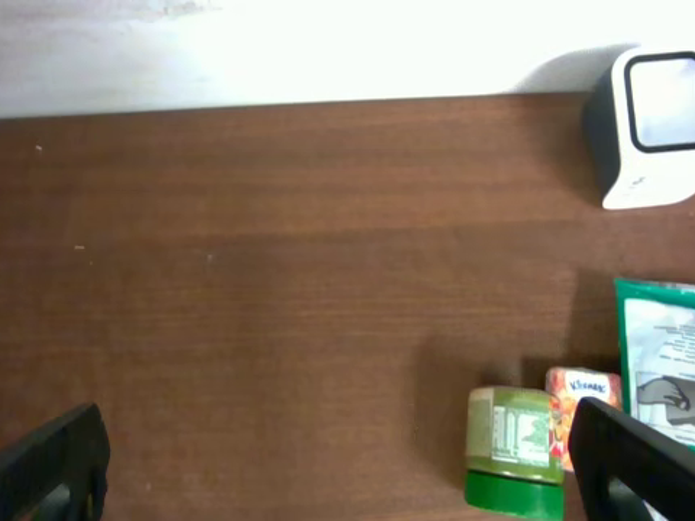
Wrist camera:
[request] If the photo is rotated 180 degrees, on which side of the green-lidded jar does the white barcode scanner appear, right or left?
[reply] Left.
[request] If the camera pans right, does the green-lidded jar leave the frame earlier or later than whatever is at the centre right now?
[reply] Later.
